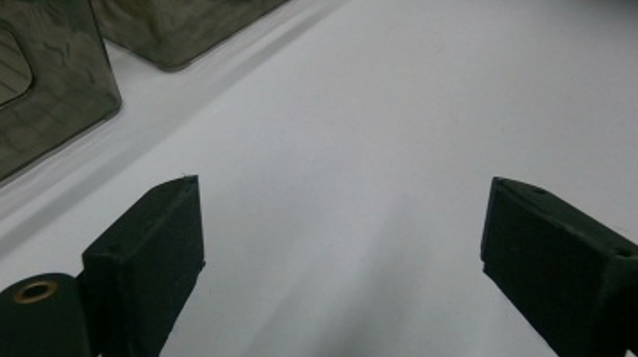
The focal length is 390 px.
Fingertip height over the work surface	5 centimetres.
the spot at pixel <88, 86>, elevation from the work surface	2 centimetres.
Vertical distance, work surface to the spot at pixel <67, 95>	2 centimetres.
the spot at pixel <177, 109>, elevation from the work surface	0 centimetres.
